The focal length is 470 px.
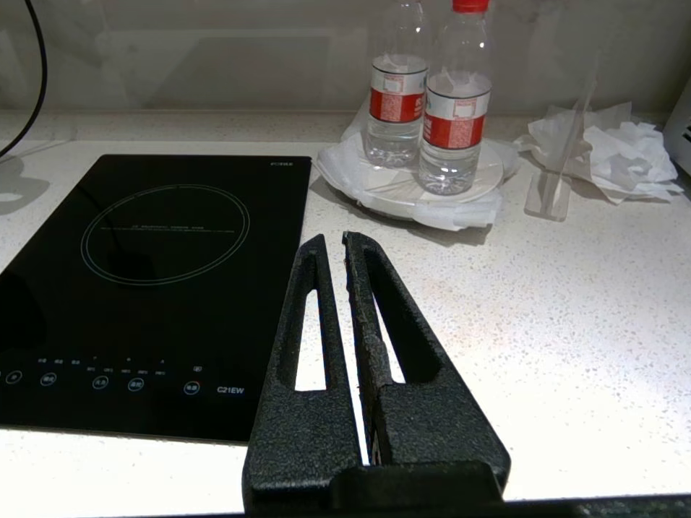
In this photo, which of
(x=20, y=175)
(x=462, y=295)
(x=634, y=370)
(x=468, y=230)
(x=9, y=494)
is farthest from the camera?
(x=20, y=175)

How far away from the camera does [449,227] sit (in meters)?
0.49

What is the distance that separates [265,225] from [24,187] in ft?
1.13

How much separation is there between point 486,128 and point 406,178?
198mm

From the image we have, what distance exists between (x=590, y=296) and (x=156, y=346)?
1.311 ft

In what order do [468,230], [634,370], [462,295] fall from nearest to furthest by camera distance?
[634,370]
[462,295]
[468,230]

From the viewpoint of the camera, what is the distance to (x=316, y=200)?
0.57 meters

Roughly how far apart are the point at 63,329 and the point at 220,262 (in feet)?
0.51

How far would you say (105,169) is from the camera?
0.61m

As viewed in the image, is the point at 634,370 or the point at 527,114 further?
the point at 527,114

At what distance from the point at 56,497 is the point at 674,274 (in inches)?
22.40

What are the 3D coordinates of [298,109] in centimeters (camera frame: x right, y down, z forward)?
(-7.0, -21.6, 67.3)

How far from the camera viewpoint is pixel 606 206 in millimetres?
576

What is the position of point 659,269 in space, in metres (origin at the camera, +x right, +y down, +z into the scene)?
(0.310, 0.011, 0.492)

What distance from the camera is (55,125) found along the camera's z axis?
0.67 meters

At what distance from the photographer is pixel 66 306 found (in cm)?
41.8

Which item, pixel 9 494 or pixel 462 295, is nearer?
pixel 9 494

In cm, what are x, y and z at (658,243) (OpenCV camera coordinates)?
(32.9, -1.7, 52.5)

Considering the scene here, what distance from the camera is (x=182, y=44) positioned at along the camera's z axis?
24.08 inches

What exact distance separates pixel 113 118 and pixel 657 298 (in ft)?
2.36

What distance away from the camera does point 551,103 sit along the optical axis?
672 mm

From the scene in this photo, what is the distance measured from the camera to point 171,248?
19.19 inches

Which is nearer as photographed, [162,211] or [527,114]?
[162,211]
